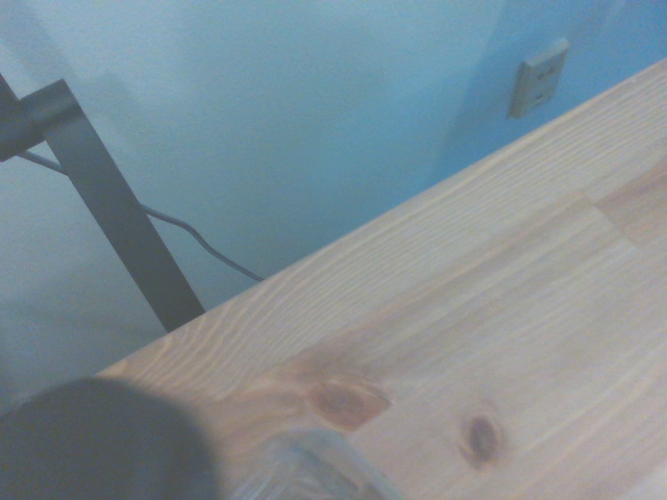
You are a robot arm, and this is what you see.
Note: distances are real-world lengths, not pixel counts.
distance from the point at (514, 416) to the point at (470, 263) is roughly 8 cm
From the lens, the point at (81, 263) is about 75 cm away.
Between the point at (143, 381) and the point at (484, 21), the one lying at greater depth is the point at (484, 21).
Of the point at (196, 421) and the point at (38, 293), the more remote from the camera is the point at (38, 293).
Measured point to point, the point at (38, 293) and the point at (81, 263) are 6 cm apart.
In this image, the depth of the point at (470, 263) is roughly 33 cm.
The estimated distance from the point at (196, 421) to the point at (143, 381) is 3 cm.
